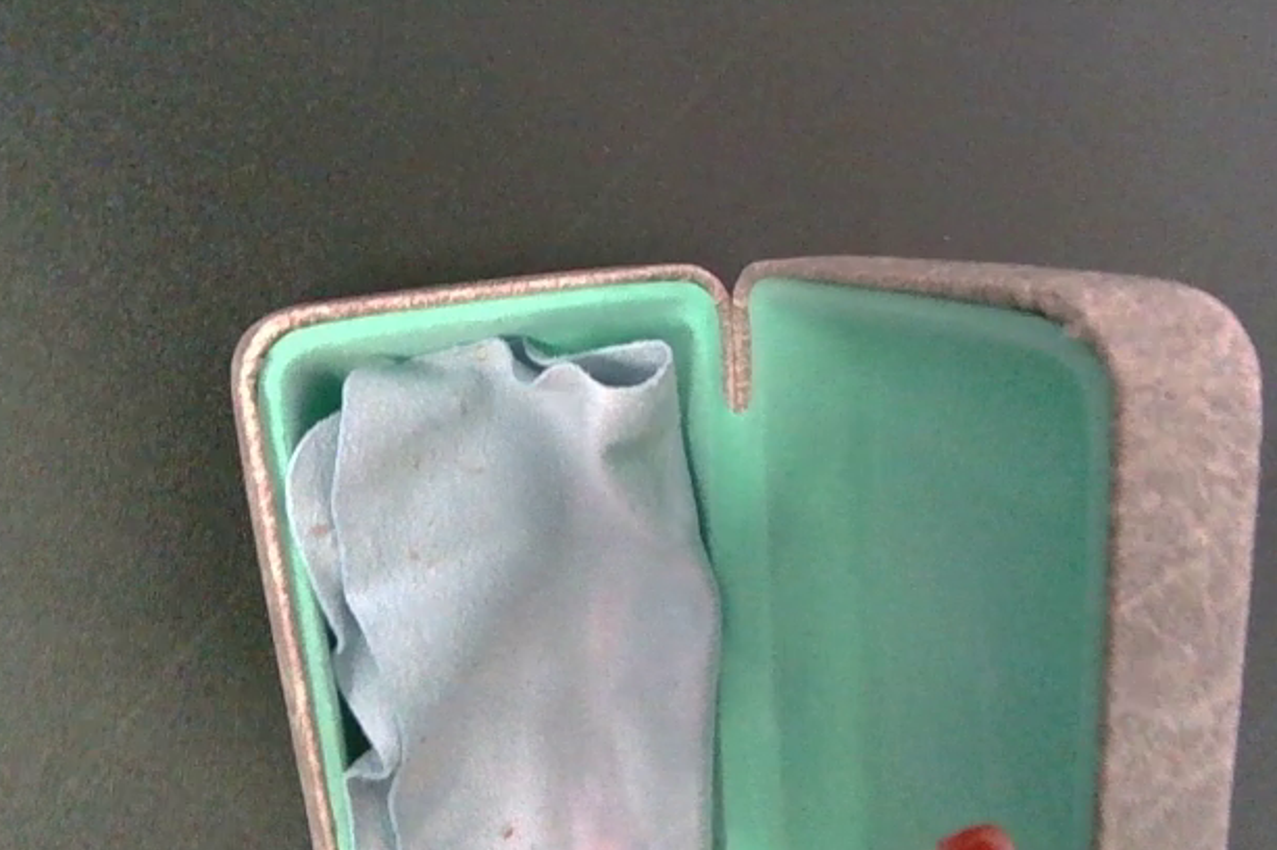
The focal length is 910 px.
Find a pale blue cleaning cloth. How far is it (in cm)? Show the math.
Location: (492, 515)
Endpoints: (337, 673), (716, 603)
Size in the image = sqrt((716 - 337)^2 + (673 - 603)^2) = 385 px
Actual size ≈ 5.3 cm
Depth = focal length * actual size / size in the image = 910 * 5.3 / 385 = 12.5 cm
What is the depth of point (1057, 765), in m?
0.078
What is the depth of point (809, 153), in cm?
15.1
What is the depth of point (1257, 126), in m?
0.212
